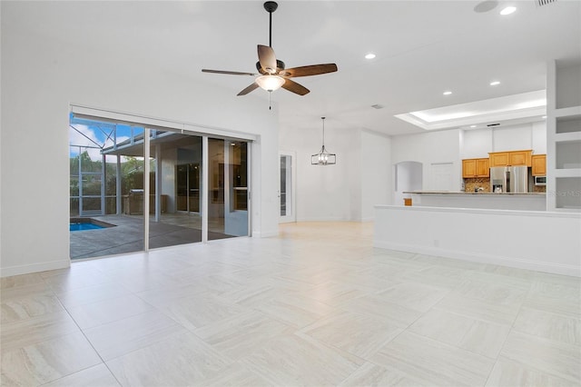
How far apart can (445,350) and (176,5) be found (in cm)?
404

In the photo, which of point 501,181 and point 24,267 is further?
point 501,181

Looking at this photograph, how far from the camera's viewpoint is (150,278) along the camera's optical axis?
364 cm

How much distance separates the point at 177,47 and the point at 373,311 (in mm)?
4147

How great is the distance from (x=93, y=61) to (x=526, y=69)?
267 inches

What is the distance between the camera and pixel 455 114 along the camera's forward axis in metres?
8.99

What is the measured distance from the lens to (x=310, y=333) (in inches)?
87.8

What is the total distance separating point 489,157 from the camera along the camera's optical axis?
9.18 meters

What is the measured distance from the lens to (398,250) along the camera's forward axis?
206 inches

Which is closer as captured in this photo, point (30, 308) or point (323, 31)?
point (30, 308)

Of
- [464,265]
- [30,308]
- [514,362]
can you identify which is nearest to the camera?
[514,362]

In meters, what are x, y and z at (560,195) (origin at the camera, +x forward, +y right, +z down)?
(4.79, 4.27, 0.04)

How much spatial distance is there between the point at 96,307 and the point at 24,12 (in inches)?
132

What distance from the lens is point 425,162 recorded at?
10.2 meters

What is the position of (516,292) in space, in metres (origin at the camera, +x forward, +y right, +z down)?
(3.14, 2.34, 1.02)

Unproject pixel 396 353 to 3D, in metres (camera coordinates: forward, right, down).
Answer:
(1.97, 0.69, 1.04)

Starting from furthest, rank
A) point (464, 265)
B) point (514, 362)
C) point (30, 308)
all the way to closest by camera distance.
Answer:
point (464, 265), point (30, 308), point (514, 362)

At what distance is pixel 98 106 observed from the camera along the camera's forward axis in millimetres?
4379

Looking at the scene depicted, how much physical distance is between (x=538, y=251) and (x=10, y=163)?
6.76m

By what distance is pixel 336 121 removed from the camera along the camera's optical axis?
8734mm

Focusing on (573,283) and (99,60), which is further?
(99,60)

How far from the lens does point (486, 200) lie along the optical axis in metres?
6.21

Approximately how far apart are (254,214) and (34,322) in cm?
445
